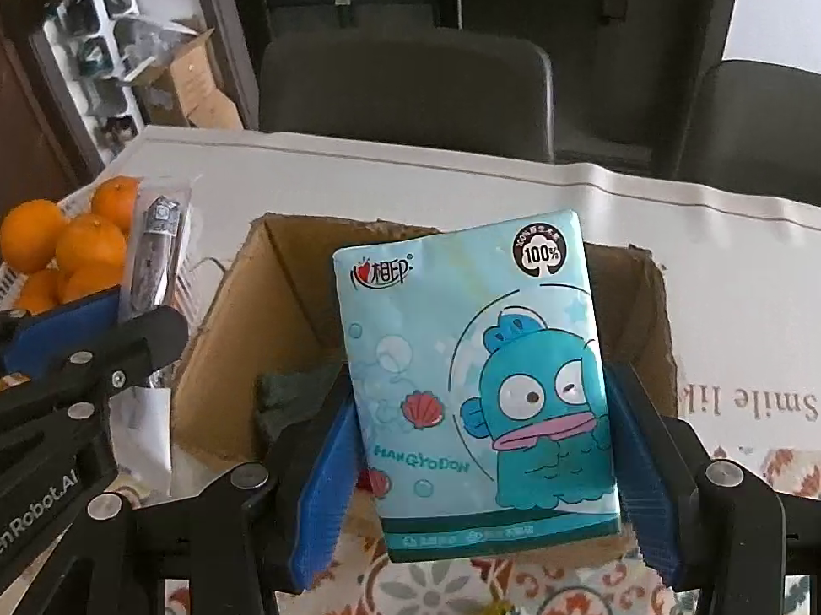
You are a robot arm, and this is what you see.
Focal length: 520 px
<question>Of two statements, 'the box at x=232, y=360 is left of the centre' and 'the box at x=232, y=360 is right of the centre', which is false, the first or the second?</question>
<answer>The second.</answer>
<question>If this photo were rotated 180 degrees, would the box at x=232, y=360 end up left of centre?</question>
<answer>No.</answer>
